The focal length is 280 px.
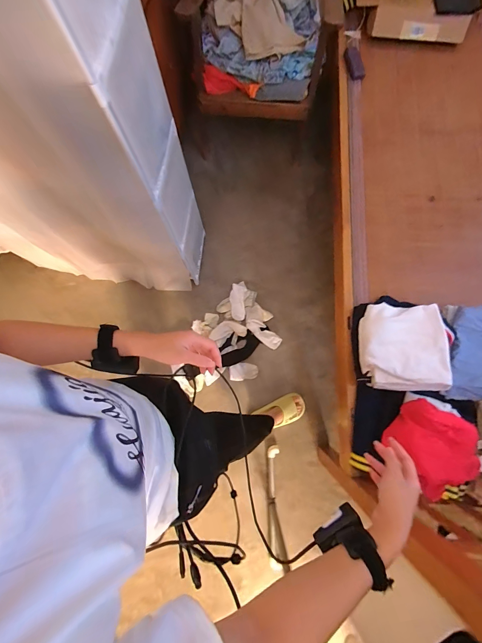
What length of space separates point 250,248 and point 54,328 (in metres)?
1.129

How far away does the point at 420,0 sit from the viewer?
1100 millimetres

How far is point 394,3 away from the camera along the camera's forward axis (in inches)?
43.20

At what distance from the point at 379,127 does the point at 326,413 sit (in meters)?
1.146

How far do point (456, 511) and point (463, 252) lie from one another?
2.586 ft

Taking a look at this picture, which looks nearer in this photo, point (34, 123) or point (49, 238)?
point (34, 123)

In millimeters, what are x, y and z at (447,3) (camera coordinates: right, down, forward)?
(796, -1228, 1091)

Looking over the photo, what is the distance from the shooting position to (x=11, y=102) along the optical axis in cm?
50.2

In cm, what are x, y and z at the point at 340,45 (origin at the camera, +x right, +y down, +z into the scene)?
(40.3, -111.4, 114.2)

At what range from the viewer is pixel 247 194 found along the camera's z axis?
1463 millimetres

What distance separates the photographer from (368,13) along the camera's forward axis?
1.132m

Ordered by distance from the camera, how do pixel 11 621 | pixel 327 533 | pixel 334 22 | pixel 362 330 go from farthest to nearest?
1. pixel 334 22
2. pixel 362 330
3. pixel 327 533
4. pixel 11 621

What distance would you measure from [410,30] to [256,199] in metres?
0.854

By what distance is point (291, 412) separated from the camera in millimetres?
1164

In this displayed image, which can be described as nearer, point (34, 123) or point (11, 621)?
point (11, 621)

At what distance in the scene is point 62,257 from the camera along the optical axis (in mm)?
1155

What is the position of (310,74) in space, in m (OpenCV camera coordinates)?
(0.277, -0.987, 1.128)

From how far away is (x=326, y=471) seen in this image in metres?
1.162

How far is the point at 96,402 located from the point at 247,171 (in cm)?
145.3

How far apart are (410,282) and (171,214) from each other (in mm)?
809

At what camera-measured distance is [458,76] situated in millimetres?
1113

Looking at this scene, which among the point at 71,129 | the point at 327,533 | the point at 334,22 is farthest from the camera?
the point at 334,22

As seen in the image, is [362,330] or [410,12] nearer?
[362,330]
